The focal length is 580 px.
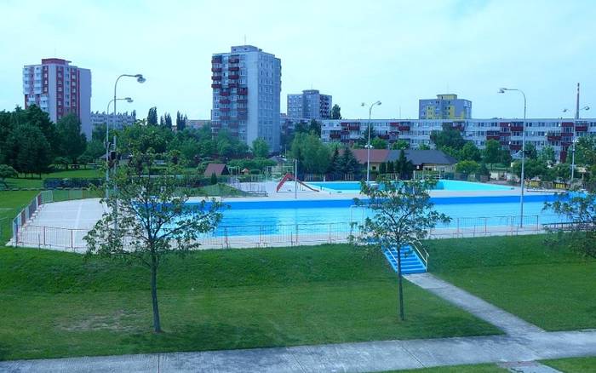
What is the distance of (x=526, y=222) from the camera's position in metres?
36.8

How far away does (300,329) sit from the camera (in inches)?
634

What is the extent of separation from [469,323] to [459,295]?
3.28m

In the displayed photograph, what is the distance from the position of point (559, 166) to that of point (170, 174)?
47.1 ft

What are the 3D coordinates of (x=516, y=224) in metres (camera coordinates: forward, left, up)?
(34.41, -12.88, -2.23)

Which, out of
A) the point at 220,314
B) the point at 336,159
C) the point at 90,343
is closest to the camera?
the point at 90,343

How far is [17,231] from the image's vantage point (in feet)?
82.0

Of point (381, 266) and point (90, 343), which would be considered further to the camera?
point (381, 266)

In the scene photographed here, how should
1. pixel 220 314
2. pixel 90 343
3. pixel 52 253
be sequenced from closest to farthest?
1. pixel 90 343
2. pixel 220 314
3. pixel 52 253

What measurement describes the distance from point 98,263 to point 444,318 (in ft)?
40.8

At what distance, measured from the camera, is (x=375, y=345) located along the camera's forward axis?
49.4ft

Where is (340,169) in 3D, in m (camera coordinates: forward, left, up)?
(72.50, -5.34, 2.17)

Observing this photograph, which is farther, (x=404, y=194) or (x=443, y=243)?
(x=443, y=243)

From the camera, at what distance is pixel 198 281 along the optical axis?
21.2 metres

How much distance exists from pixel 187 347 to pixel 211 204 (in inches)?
151

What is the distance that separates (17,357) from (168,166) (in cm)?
573

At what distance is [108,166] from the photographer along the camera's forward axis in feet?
52.2

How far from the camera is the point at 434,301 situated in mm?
19531

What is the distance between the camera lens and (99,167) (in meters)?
15.9

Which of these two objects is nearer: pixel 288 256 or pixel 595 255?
pixel 595 255

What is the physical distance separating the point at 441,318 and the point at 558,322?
11.0 ft

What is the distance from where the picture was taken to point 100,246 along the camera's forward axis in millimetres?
15242

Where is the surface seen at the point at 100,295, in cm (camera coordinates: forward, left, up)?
(1966, 664, -366)
